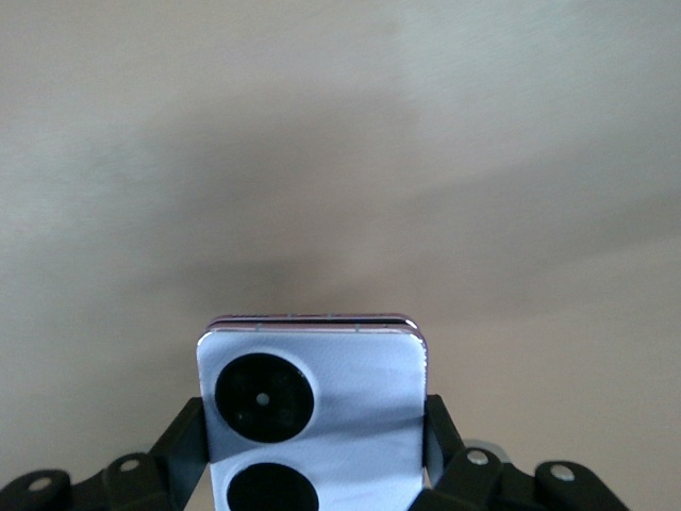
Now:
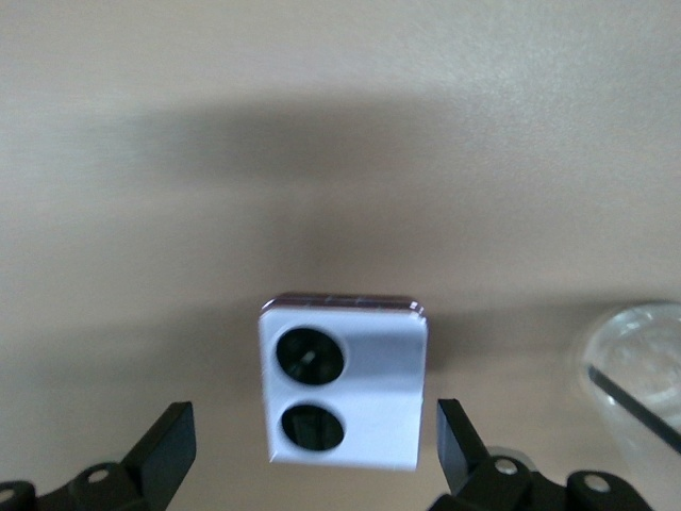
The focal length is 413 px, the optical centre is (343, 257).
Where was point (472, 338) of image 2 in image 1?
out of view
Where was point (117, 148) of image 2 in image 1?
[553, 75]
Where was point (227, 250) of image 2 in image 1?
[635, 144]
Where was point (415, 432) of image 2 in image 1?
out of view
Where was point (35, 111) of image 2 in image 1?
[485, 57]
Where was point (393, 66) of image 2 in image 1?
out of view
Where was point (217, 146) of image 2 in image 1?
[642, 55]
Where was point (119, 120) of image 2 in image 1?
[559, 50]
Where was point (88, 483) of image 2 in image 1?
on the gripper
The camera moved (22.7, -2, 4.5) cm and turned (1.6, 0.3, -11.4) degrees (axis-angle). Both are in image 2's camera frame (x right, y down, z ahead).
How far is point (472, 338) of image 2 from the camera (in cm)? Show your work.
Same point in image 1: out of view, so can't triangulate
Estimated depth ≈ 19.2 cm
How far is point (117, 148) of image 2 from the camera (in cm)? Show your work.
Same point in image 1: (553, 75)
Lens distortion: small
Without the rotation = (553, 75) rotated by (-1.6, -0.3, 11.4) degrees = (578, 133)
Disparity in x = 578 − 117 = 461 px
Pixels from centre = 578 − 343 = 235 px
Depth = (focal length × move right − pixels from centre × move ahead) ÷ disparity = (413 × 22.7 − 235 × 4.5) ÷ 461 = (9375.1 − 1057.5) ÷ 461 = 8317.6 ÷ 461 = 18.0 cm
